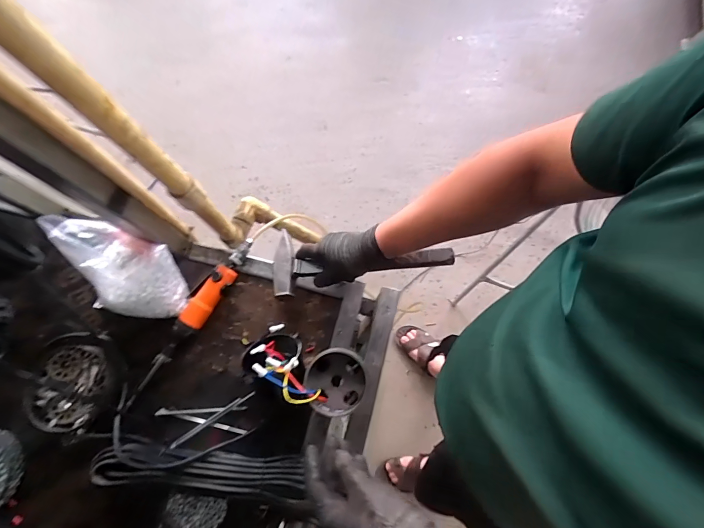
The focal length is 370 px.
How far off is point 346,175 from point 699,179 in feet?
5.007

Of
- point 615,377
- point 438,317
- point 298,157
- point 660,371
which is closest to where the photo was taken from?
point 660,371

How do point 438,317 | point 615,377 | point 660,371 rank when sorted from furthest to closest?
point 438,317, point 615,377, point 660,371

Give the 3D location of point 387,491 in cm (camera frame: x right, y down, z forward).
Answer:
(3.7, 23.3, 38.3)

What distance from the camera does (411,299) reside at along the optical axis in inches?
58.95

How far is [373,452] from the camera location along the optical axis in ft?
4.477

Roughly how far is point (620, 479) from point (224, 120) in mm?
1848

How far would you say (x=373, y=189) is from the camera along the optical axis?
5.374 feet

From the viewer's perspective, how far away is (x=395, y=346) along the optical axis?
4.664 feet

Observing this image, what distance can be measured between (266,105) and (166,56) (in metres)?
0.485

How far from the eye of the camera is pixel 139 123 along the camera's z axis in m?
1.621

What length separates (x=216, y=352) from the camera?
665 mm

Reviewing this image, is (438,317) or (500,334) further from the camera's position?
(438,317)

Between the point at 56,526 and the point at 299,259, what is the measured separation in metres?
0.567

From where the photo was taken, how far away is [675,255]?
8.87 inches

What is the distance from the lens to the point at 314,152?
68.09 inches

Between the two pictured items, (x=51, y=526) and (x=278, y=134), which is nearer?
(x=51, y=526)

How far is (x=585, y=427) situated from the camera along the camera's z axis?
10.39 inches

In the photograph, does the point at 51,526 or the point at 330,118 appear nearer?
the point at 51,526

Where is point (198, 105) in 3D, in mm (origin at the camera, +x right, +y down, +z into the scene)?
(-698, -721, 1700)

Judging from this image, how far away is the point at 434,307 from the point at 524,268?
0.413 metres

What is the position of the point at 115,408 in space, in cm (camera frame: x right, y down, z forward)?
(-38.6, 23.7, 61.2)

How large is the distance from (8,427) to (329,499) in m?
0.594
